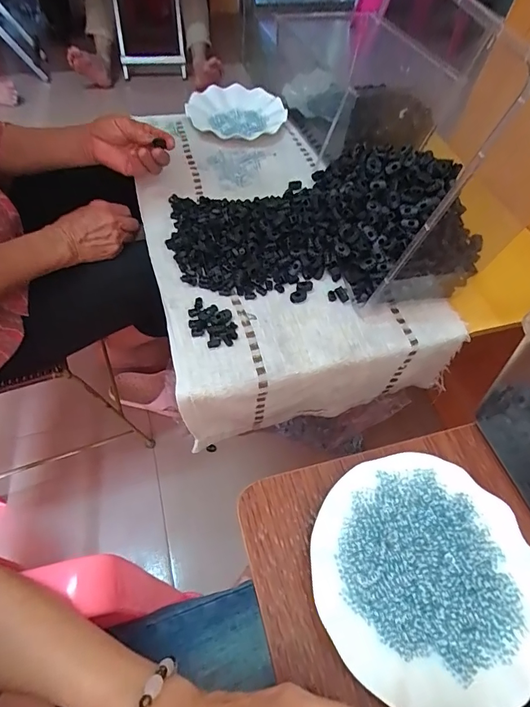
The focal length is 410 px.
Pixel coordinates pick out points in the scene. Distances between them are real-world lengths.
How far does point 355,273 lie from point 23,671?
0.50m

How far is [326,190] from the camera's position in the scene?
1.922 ft

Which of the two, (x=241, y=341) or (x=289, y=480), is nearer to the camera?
(x=289, y=480)

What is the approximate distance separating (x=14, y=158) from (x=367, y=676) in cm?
75.2

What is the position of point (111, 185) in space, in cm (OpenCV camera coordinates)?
(-22.6, -24.8, 60.3)

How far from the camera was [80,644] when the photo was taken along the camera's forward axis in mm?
288

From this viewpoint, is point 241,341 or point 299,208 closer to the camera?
point 241,341

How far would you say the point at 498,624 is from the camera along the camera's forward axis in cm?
30.8

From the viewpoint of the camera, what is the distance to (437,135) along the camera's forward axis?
0.62 metres

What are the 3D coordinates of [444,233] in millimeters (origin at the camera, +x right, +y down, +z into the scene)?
(230, -154, 522)

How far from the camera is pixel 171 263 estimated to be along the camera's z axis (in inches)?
21.90

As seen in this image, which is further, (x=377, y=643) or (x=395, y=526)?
(x=395, y=526)

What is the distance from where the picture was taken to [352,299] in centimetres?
53.3

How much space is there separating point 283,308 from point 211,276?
10.4 cm

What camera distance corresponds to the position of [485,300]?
555 millimetres

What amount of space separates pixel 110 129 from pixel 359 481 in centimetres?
55.9

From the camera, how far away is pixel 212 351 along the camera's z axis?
0.48 m

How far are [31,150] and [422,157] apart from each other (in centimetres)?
56.0

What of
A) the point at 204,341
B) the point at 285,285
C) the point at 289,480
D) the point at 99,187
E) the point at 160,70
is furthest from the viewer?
the point at 160,70

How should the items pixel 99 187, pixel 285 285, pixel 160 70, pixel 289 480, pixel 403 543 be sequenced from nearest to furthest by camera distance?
pixel 403 543, pixel 289 480, pixel 285 285, pixel 99 187, pixel 160 70

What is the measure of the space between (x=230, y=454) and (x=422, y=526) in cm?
61.0

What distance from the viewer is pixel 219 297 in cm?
52.8

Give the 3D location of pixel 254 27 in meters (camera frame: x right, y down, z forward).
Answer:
(-0.053, -1.648, 2.061)
